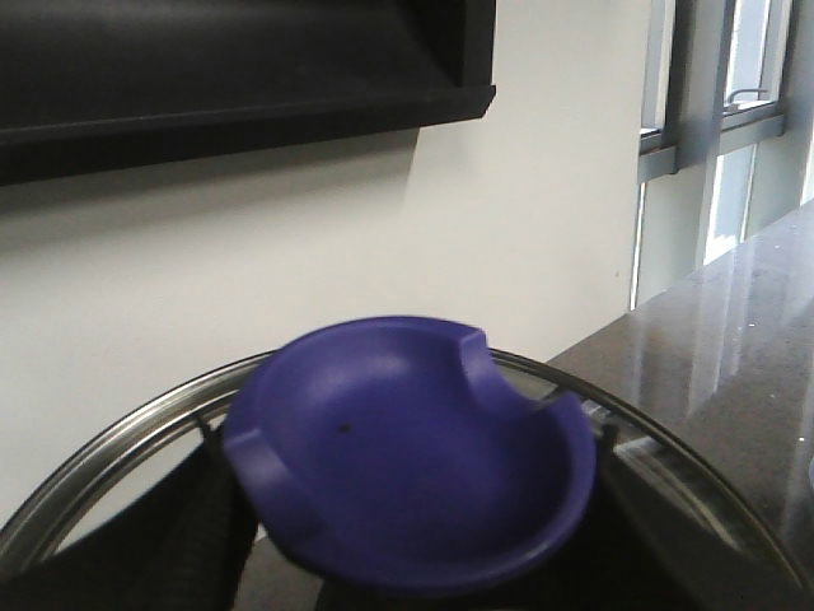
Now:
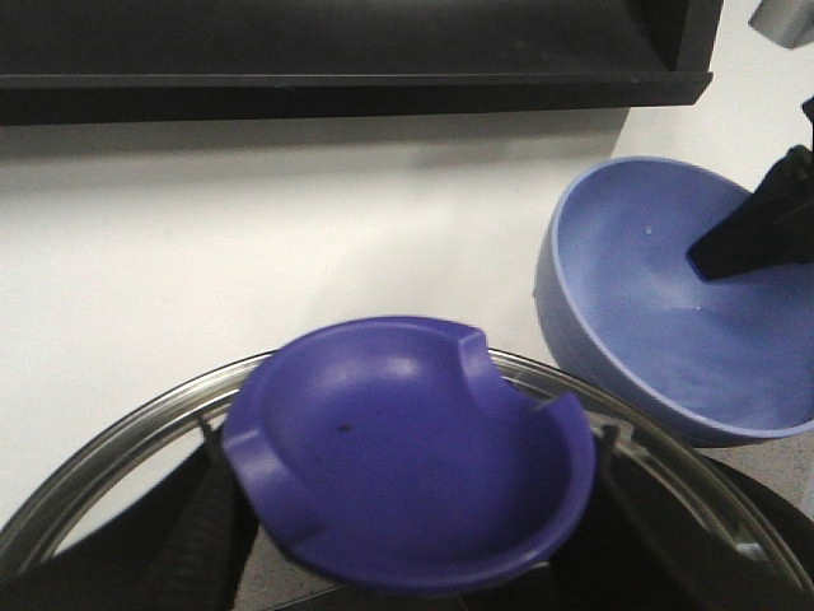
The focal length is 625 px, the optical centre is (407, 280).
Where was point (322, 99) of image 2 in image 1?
[61, 158]
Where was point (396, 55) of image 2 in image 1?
[154, 92]
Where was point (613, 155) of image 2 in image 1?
[411, 177]
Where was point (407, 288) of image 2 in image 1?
[213, 354]
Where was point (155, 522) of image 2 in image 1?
on the gripper
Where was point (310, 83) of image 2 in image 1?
[40, 139]
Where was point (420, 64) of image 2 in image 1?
[188, 101]
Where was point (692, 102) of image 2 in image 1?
[480, 116]
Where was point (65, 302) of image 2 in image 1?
out of view
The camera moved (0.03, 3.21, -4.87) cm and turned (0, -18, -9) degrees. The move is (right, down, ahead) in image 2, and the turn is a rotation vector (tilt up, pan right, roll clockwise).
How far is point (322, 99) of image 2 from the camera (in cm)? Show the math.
In image 1: (61, 158)
Lens distortion: small
Corrected for the turn = (61, 158) rotated by (0, 18, 9) degrees = (305, 138)
Shift in y = 138 - 99 = 39 px
Pixels from centre = 138 - 280 = -142 px
Depth = (focal length * move down - pixels from centre * move ahead) / shift = (625 * 3.21 - (-142) * (-4.87)) / 39 = (2006.25 - 691.54) / 39 = 1314.71 / 39 = 33.7 cm
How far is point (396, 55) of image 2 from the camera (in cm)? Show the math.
In image 1: (154, 92)
Lens distortion: small
Corrected for the turn = (154, 92) rotated by (0, 18, 9) degrees = (392, 84)
Shift in y = 84 - 55 = 29 px
Pixels from centre = 84 - 280 = -196 px
Depth = (focal length * move down - pixels from centre * move ahead) / shift = (625 * 3.21 - (-196) * (-4.87)) / 29 = (2006.25 - 954.52) / 29 = 1051.73 / 29 = 36.3 cm
